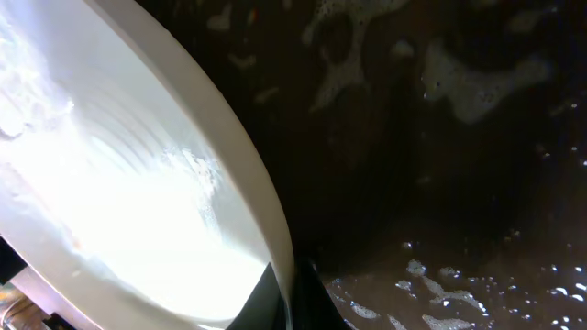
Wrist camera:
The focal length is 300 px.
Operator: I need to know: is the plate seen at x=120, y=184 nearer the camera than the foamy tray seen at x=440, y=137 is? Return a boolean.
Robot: false
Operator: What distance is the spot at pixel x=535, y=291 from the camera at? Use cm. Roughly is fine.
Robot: 6 centimeters
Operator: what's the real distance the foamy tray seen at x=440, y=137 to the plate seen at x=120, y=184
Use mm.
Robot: 129 millimeters
